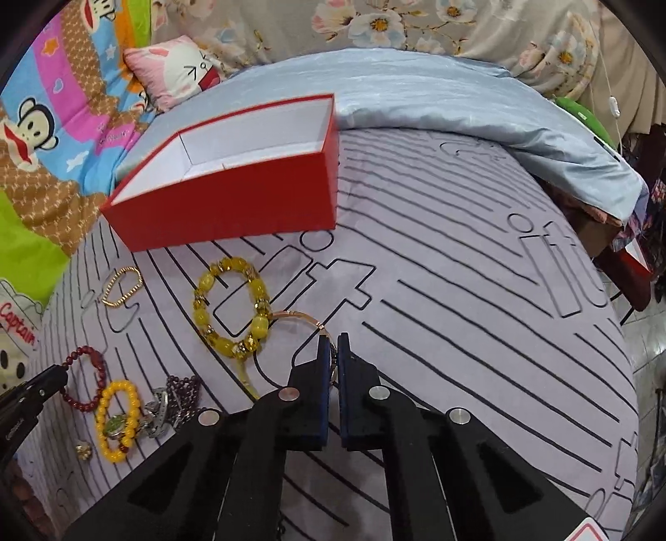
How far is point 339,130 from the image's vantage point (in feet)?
1.02

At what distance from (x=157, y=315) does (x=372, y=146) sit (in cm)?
28.1

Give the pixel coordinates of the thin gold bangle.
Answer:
(300,316)

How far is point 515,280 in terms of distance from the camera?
0.15 meters

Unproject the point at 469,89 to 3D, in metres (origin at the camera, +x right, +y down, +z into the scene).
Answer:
(0.306, -0.431, 0.402)

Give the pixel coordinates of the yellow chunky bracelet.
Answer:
[233, 308]

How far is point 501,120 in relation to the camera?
0.27m

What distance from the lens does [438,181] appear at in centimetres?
22.0

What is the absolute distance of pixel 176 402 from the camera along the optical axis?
114 millimetres

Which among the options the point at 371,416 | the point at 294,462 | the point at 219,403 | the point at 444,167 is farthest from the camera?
the point at 444,167

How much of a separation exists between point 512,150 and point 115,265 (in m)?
0.56

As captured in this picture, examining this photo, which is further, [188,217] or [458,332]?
[188,217]

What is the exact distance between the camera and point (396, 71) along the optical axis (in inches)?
19.78

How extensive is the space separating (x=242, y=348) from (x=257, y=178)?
10.9cm

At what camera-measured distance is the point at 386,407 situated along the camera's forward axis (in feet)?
0.23

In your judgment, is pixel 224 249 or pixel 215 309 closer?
pixel 215 309

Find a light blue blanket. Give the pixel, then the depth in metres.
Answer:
(458, 104), 0.307 metres

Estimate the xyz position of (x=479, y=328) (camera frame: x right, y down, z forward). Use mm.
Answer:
(85, 29, 133)

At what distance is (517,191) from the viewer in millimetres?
206

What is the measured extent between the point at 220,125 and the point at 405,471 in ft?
1.24
